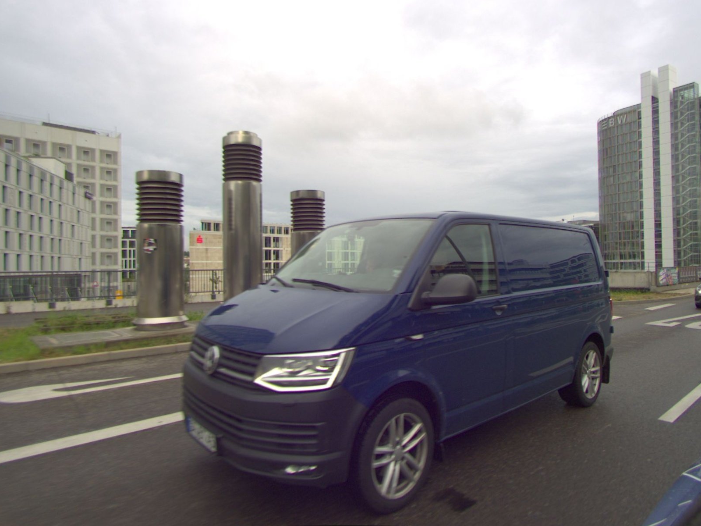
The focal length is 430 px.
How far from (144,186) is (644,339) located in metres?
10.2

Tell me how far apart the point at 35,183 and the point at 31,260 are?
1126 cm

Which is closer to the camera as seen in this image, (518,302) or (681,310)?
(518,302)

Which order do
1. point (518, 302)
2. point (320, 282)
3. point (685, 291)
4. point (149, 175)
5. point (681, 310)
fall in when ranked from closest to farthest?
point (320, 282) < point (518, 302) < point (149, 175) < point (681, 310) < point (685, 291)

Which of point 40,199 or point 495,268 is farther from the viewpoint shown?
point 40,199

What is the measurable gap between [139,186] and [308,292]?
699 cm

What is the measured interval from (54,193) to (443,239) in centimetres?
8555

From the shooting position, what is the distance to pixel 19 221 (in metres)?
61.1

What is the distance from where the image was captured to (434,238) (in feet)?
10.4

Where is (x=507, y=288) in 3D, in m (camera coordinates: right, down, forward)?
(1.28, 0.20, 3.55)

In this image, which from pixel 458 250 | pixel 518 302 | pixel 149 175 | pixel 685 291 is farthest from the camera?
pixel 685 291

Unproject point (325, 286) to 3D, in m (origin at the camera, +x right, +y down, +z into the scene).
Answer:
(-0.18, 0.17, 3.26)

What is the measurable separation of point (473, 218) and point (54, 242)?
277ft

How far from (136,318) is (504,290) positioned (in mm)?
7348

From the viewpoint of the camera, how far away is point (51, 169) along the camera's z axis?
7188cm

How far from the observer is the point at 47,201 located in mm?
69155

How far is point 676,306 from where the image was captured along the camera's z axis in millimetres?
14626

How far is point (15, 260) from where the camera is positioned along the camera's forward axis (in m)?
59.6

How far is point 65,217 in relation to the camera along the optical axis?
2993 inches

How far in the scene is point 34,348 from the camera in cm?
678

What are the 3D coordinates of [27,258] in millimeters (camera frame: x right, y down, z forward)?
(-46908, -654, 62879)

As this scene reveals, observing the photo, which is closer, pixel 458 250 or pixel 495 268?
pixel 495 268

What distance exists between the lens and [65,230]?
76.0 metres
